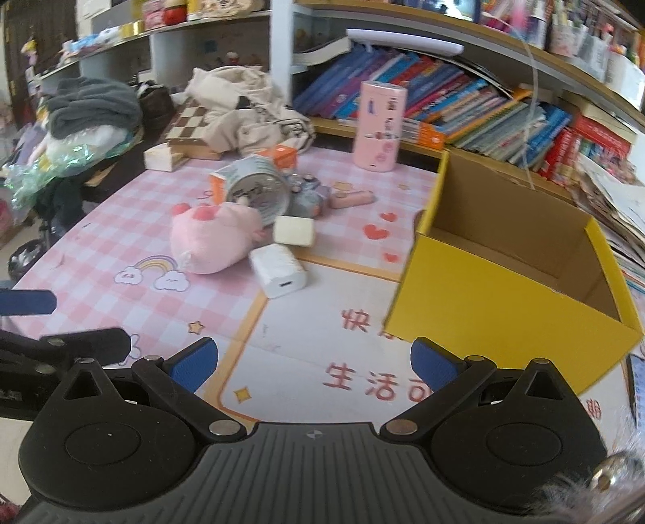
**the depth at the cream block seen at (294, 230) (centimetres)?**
Approximately 32.3cm.

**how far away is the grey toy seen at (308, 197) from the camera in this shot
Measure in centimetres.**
39.0cm from the camera.

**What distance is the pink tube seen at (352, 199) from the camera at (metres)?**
About 0.440m.

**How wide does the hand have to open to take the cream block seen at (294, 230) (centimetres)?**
Probably around 3.1cm.

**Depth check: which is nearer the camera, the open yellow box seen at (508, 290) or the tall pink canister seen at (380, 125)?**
The open yellow box is nearer the lens.

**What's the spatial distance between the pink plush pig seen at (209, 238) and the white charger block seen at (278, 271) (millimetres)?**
Somewhere around 76mm.

